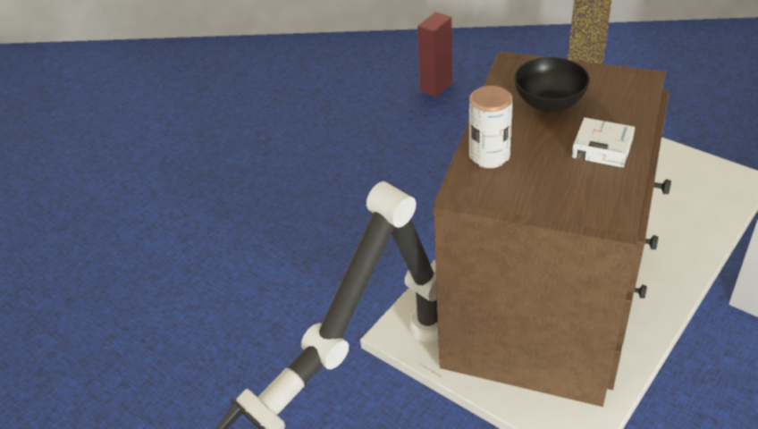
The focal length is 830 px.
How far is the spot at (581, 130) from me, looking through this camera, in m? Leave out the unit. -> 1.36
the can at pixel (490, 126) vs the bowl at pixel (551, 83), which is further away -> bowl
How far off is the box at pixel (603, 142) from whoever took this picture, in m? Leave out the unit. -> 1.33
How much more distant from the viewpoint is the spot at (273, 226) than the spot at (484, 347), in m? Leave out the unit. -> 1.45
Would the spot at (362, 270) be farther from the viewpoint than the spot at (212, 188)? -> No
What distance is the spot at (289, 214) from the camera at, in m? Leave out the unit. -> 2.97
